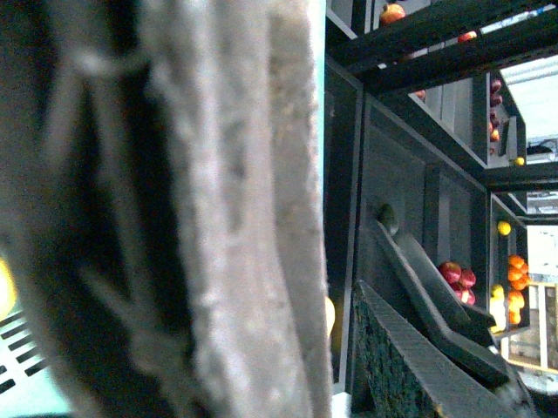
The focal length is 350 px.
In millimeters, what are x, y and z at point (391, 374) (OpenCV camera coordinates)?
(25, 36, 77)

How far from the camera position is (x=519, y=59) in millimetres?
742

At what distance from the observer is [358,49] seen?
2.821ft

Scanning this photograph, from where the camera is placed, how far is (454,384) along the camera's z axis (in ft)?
0.211

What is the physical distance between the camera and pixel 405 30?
77.4 centimetres

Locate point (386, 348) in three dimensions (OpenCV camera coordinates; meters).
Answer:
(0.025, 0.031, 0.080)

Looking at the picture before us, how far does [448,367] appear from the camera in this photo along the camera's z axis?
6.9 centimetres

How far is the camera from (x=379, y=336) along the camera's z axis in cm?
8.3

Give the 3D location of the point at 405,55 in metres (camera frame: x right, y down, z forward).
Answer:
(0.305, -0.380, 0.830)

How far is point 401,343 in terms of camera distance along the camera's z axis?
0.076 m

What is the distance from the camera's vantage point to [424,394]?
0.064 m

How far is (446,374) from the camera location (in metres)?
0.067
